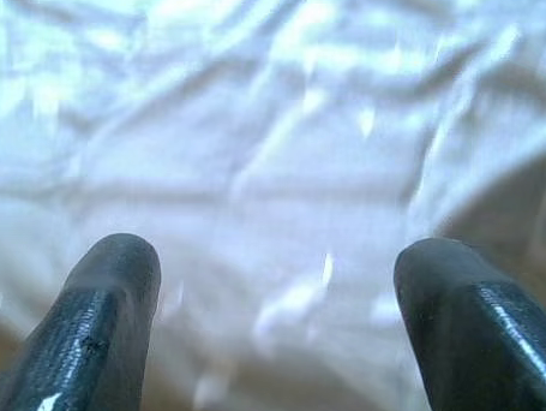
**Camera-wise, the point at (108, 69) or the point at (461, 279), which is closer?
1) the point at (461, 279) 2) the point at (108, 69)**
1

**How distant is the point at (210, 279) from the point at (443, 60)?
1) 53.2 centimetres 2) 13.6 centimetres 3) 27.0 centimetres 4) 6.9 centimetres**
3

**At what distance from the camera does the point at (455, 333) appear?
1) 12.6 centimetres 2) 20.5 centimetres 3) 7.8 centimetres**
3

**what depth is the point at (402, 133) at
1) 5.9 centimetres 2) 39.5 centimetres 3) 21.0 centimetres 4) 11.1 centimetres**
2

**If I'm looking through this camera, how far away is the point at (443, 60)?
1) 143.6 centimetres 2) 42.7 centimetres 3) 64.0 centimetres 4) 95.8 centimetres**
2

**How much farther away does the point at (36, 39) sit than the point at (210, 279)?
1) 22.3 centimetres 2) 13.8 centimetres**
2

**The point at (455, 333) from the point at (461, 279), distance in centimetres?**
0.9 centimetres

